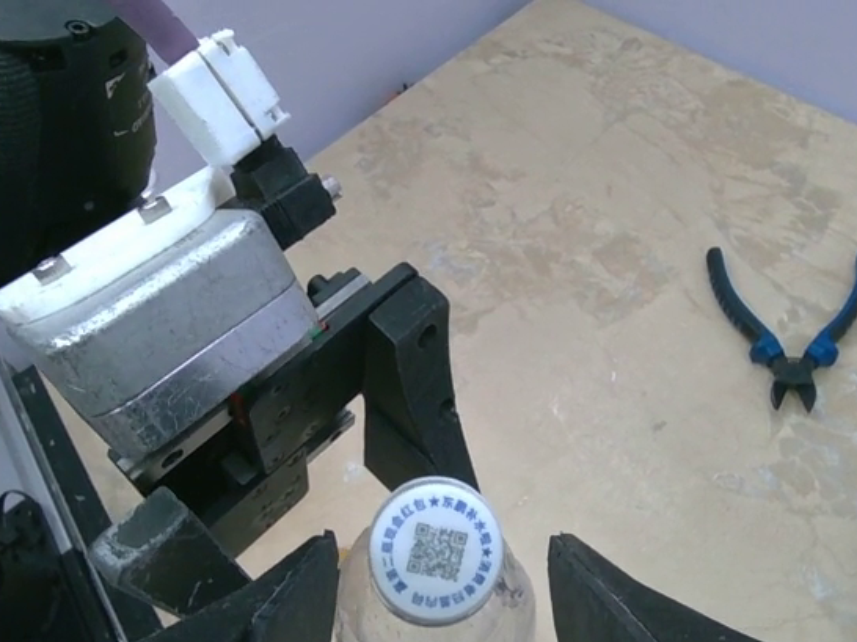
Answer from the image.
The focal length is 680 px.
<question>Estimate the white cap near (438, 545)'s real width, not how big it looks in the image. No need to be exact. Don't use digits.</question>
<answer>three centimetres</answer>
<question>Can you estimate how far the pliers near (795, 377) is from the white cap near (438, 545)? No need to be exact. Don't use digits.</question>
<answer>forty-one centimetres</answer>
